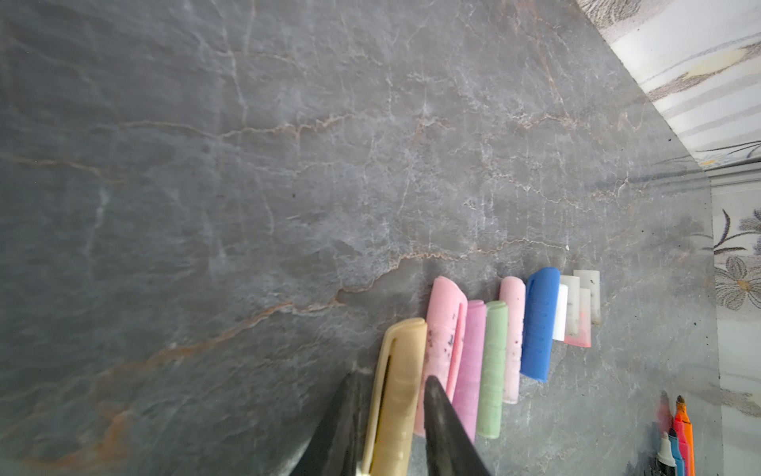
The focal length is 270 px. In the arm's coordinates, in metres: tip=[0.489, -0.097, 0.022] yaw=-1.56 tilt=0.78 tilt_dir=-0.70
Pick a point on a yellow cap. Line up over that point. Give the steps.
Yellow cap: at (397, 404)
Spot straight below the gripper: (375, 380)
Gap right in the picture ≈ 0.006 m
Gap up in the picture ≈ -0.007 m
Picture right, in the arm's axes = (cos(yaw), sin(yaw)) = (cos(-1.56), sin(-1.56)) = (0.011, -1.000)
Picture up, in the arm's axes = (-sin(yaw), cos(yaw)) = (1.000, 0.011)
Move = gap right · picture right + gap up · picture up = 0.006 · (0.011, -1.000) + (-0.007) · (1.000, 0.011) = (-0.007, -0.006) m
Goal = tip + move = (0.489, -0.097) + (-0.007, -0.006) = (0.482, -0.103) m
Distance to move = √((-0.007)² + (-0.006)²) = 0.009 m
Lined up before moving (within 0.02 m)? 0.009 < 0.02, so yes
